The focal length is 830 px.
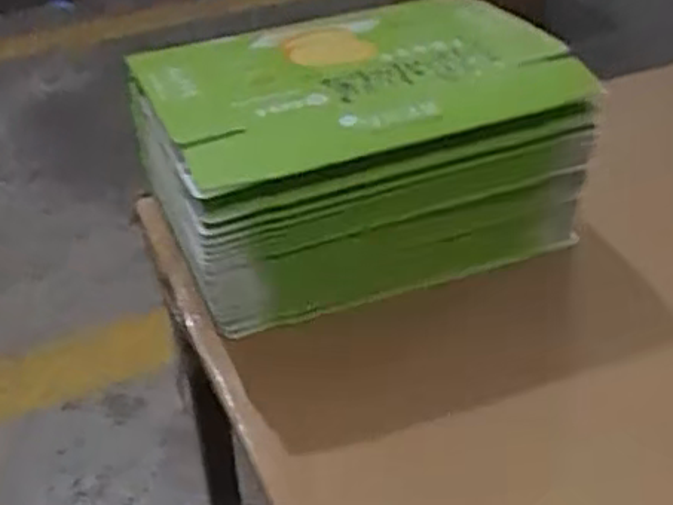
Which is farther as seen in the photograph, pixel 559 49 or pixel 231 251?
pixel 559 49

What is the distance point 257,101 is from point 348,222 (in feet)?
0.317

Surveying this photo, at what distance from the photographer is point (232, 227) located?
1.692 feet

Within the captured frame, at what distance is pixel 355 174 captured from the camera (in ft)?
1.717

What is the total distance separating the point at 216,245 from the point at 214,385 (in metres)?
0.098

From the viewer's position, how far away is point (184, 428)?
4.295 ft

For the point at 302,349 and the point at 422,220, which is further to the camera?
the point at 302,349

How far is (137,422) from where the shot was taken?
1319 millimetres

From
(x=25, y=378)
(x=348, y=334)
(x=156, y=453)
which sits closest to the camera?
(x=348, y=334)

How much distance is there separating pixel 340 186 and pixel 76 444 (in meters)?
0.911

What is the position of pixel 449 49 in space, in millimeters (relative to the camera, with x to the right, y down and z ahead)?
(77, -137, 569)

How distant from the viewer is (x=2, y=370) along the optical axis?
1451 mm

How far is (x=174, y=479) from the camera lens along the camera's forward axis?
125.7cm

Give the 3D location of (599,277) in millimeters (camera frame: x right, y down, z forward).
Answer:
(219, 20, 693)

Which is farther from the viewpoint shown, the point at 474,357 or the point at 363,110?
the point at 474,357

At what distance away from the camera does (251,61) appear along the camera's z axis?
600 millimetres

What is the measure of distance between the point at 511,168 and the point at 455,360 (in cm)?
21.4

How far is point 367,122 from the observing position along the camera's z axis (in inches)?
20.72

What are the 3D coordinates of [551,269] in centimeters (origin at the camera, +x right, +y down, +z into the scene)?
(17.3, 1.4, 67.1)

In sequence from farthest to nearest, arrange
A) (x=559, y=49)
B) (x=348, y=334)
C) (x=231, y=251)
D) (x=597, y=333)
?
1. (x=597, y=333)
2. (x=348, y=334)
3. (x=559, y=49)
4. (x=231, y=251)

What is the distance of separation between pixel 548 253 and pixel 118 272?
1058 mm

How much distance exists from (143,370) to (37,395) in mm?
188

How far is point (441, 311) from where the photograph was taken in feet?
2.181
